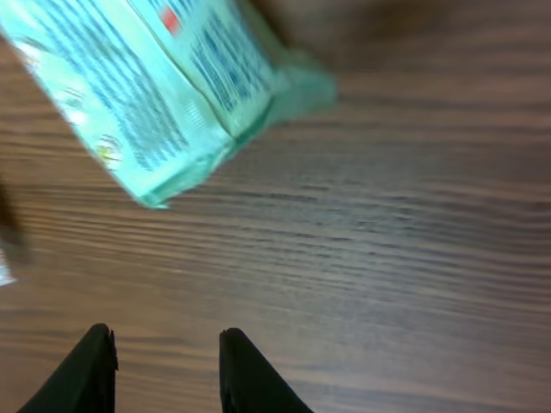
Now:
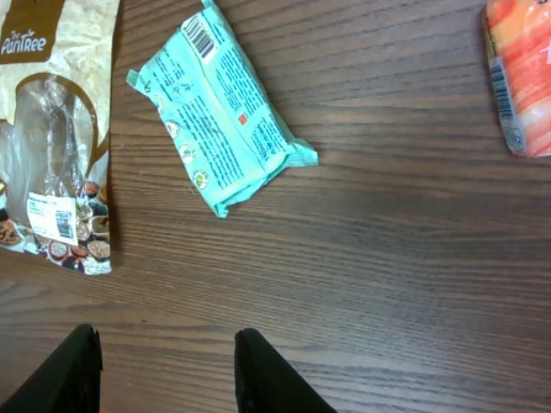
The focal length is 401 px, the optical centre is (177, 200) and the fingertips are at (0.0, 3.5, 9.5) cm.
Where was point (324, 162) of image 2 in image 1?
[347, 93]
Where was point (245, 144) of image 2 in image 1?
[181, 76]
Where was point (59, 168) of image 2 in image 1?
out of view
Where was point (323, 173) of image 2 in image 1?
[343, 114]
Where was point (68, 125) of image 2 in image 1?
out of view
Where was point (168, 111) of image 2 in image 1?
[15, 18]
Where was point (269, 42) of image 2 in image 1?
out of view
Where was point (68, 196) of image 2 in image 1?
out of view
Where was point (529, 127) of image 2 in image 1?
out of view
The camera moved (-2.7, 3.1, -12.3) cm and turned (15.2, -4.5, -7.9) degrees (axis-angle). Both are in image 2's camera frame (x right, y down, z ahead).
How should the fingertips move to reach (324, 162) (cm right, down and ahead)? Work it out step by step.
Match in image 1: (347, 93)
Lens distortion: small
Without the rotation = (347, 93) rotated by (-15.2, 4.5, 7.9) degrees = (386, 226)
Disparity in y = 226 - 162 = 64 px
Pixels from centre = 226 - 200 = 26 px
Depth = (focal length * move down - pixels from centre * move ahead) / disparity = (401 * 3.1 - 26 * (-12.3)) / 64 = (1243.1 - (-319.8)) / 64 = 1562.9 / 64 = 24.4 cm
Right of the camera = (x - centre x) * depth / focal length = (324 - 177) * 24.4 / 401 = 8.9 cm
Down from the camera = (y - centre y) * depth / focal length = (162 - 200) * 24.4 / 401 = -2.3 cm
From the fingertips = (right, down, depth) - fingertips = (8.9, -2.3, 24.4) - (0.0, 3.5, 9.5) = (8.9, -5.8, 14.9) cm
Between the fingers? no
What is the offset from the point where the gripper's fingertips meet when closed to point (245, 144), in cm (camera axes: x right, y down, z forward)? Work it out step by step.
Match in image 1: (181, 76)
Lens distortion: small
Without the rotation = (181, 76) rotated by (-15.2, 4.5, 7.9) degrees = (221, 189)
Disparity in y = 189 - 144 = 45 px
Pixels from centre = 189 - 200 = -11 px
Depth = (focal length * move down - pixels from centre * move ahead) / disparity = (401 * 3.1 - (-11) * (-12.3)) / 45 = (1243.1 - 135.3) / 45 = 1107.8 / 45 = 24.6 cm
Right of the camera = (x - centre x) * depth / focal length = (245 - 177) * 24.6 / 401 = 4.2 cm
Down from the camera = (y - centre y) * depth / focal length = (144 - 200) * 24.6 / 401 = -3.4 cm
From the fingertips = (right, down, depth) - fingertips = (4.2, -3.4, 24.6) - (0.0, 3.5, 9.5) = (4.2, -6.9, 15.1) cm
Between the fingers? no
